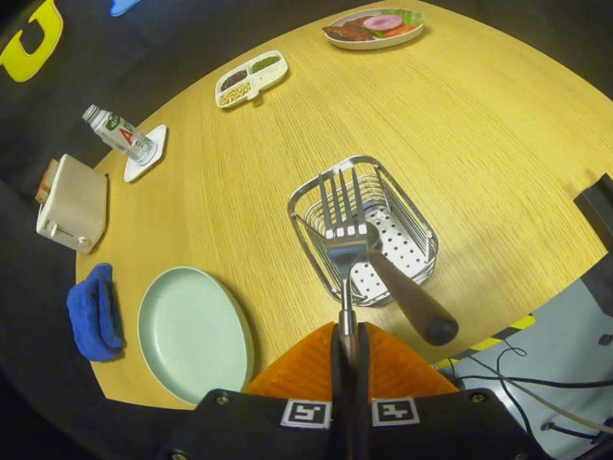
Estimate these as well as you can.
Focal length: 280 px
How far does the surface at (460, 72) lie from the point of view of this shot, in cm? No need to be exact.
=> I'd say 32 cm.
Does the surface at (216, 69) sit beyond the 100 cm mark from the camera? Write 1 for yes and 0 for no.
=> 0
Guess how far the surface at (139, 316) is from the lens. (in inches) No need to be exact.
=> It's about 14 in away.
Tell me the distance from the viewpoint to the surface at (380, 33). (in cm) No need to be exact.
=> 43 cm from the camera.
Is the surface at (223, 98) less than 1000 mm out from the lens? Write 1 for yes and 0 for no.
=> 1
